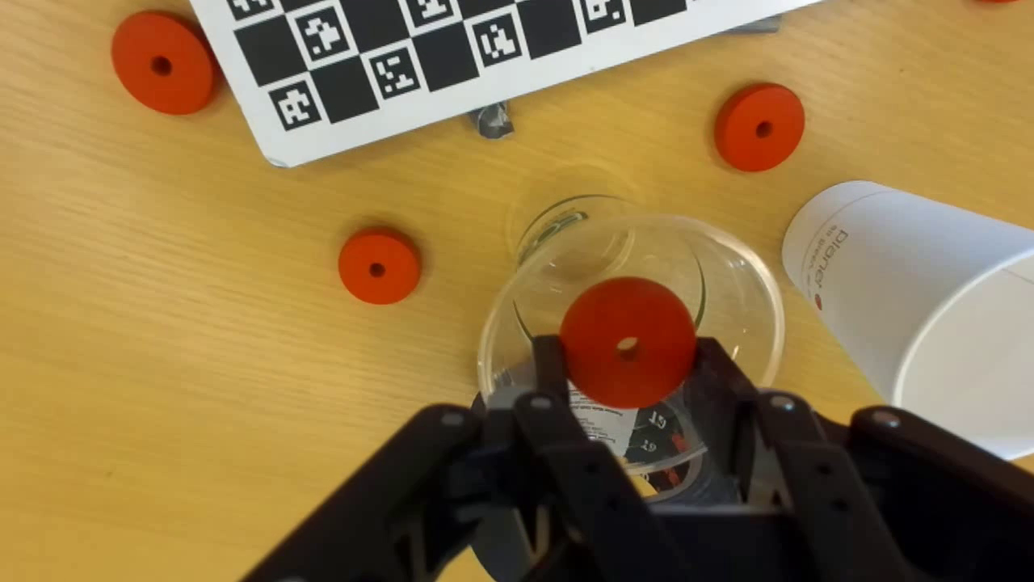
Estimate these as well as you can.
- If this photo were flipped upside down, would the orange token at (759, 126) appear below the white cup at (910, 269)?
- Yes
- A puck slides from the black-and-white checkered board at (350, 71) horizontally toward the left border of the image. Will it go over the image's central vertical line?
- No
